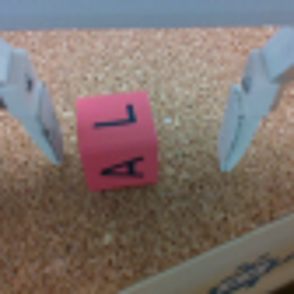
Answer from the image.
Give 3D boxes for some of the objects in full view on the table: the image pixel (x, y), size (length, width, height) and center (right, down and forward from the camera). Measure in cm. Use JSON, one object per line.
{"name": "pink letter cube", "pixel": [117, 134], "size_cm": [3.5, 3.5, 3.6], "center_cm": [-1.4, -0.1, 18.3]}

